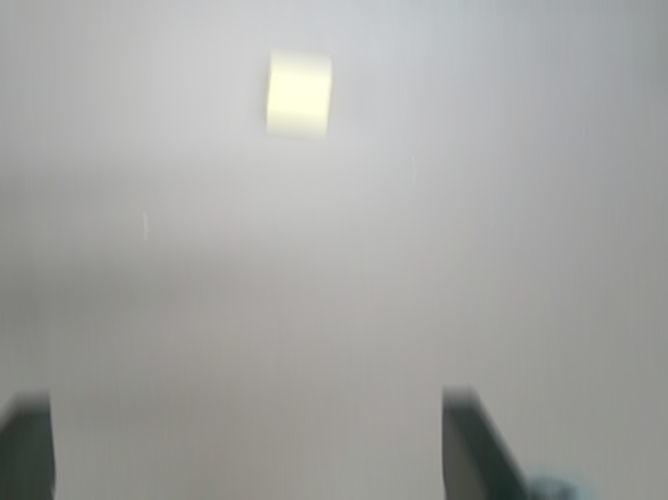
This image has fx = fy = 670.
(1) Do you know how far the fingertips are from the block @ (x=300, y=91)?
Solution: 0.399 m
